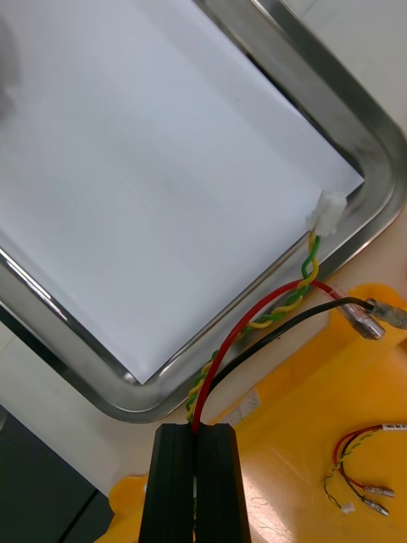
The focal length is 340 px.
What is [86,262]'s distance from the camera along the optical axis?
9.59 inches

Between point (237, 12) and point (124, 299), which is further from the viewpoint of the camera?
point (124, 299)

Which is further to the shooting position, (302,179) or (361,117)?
(302,179)

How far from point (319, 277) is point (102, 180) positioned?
0.508 feet

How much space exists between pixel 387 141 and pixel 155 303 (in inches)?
6.90

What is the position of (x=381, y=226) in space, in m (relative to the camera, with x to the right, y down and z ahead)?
(0.104, -0.025, 0.186)

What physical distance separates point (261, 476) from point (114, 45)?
0.333 meters

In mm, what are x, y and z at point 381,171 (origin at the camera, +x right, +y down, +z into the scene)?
(106, -57, 190)

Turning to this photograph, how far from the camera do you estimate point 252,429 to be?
262 millimetres

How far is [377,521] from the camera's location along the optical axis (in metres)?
0.269

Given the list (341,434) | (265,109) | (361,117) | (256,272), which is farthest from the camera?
(341,434)

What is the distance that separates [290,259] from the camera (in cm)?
22.2

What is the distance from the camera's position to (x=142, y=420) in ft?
0.771

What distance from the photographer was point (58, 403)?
280 mm

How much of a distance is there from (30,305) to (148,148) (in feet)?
0.454

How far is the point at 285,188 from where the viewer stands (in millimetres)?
216

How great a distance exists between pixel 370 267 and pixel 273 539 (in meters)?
0.246

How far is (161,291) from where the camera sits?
0.243 meters

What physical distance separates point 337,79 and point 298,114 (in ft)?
0.112

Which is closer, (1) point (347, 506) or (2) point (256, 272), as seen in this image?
(2) point (256, 272)

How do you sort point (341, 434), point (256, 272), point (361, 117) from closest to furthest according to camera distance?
point (361, 117) → point (256, 272) → point (341, 434)

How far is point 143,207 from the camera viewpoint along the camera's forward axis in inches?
9.02

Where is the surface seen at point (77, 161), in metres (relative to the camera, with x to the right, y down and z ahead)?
(-0.081, -0.075, 0.227)
